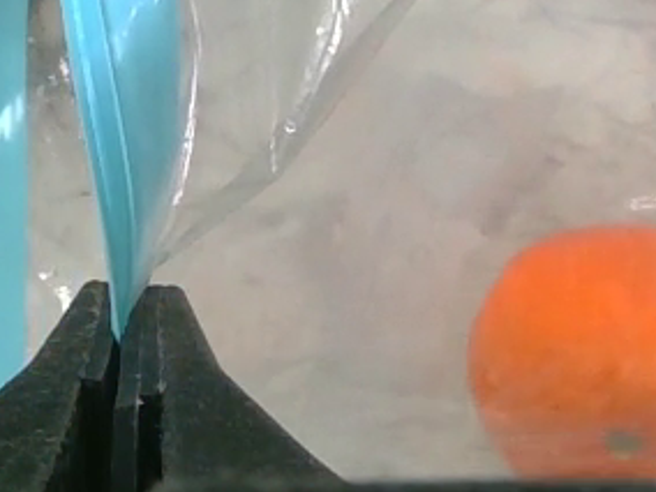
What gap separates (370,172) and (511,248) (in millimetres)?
57

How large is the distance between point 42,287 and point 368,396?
15.1 centimetres

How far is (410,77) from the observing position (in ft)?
1.173

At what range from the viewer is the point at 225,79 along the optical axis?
375 millimetres

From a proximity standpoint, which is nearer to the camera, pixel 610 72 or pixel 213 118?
pixel 610 72

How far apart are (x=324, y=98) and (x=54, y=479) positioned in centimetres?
30.2

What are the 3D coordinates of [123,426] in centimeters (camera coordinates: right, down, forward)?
(-2.1, 1.8, 10.2)

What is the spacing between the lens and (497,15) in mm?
347

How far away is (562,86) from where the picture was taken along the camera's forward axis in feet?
1.099

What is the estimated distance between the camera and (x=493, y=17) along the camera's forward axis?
0.347 meters

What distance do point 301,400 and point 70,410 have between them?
0.269 meters

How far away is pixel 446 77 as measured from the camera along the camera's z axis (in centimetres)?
35.2

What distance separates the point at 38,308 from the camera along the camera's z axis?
41.2 centimetres

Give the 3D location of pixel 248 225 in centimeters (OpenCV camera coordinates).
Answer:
(-3.1, -0.8, 37.7)

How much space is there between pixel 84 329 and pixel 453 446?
0.233 metres

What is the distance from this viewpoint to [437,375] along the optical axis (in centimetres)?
34.1

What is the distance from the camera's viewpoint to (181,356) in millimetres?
111

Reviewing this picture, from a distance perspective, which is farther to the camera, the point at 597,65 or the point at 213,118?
the point at 213,118

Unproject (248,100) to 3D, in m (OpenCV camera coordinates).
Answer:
(-0.031, -0.055, 0.374)

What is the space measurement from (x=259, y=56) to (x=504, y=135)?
0.096 metres
